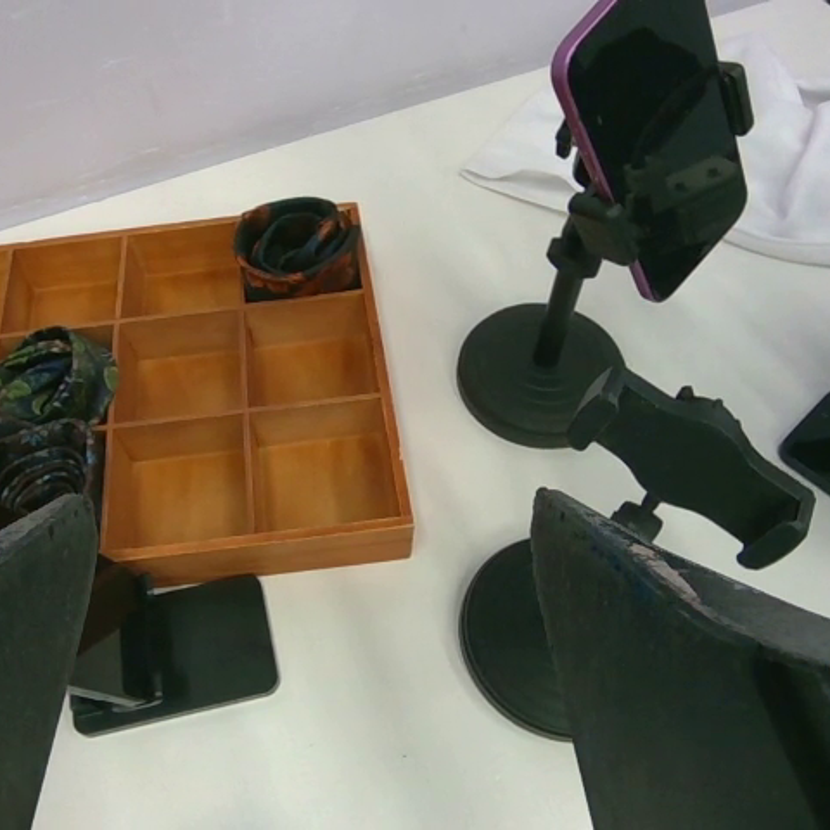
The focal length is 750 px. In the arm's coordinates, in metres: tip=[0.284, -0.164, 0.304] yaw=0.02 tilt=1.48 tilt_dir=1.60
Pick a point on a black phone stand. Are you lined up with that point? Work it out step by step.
Black phone stand: at (536, 353)
Going straight down, the gripper lands at: (360, 768)
Gap right in the image ≈ 0.125 m
Gap up in the image ≈ 0.239 m
Image right, in the arm's axes = (cos(yaw), sin(yaw)) = (cos(0.02), sin(0.02)) = (1.000, 0.020)
Image up, in the arm's axes = (-sin(yaw), cos(yaw)) = (-0.020, 1.000)
Move = gap right × image right + gap up × image up = 0.125 × (1.000, 0.020) + 0.239 × (-0.020, 1.000) = (0.120, 0.241) m
Target = tip + move = (0.284, -0.164) + (0.120, 0.241) = (0.404, 0.077) m
Length of the move = √(0.120² + 0.241²) = 0.269 m
Lined up (within 0.02 m)? 0.269 ≥ 0.02, so no
